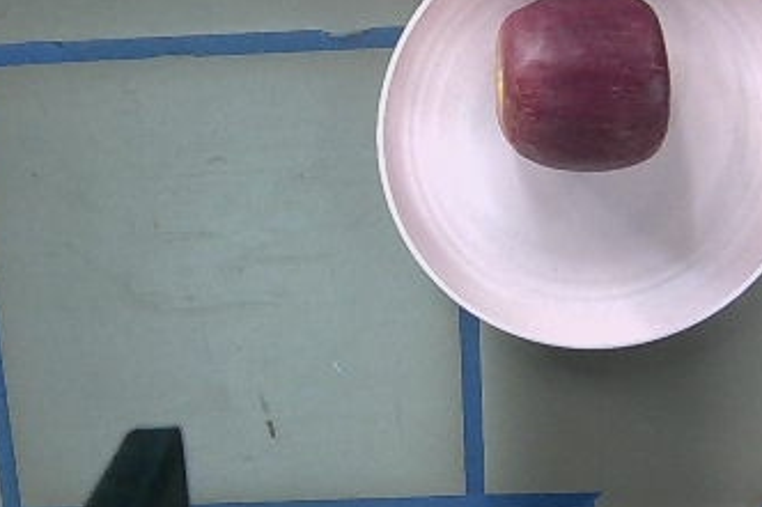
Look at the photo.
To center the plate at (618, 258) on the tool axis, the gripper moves 7 cm right and 7 cm down.
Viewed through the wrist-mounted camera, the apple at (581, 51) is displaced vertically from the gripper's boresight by 4 cm up.
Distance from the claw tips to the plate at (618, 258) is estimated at 36 cm.
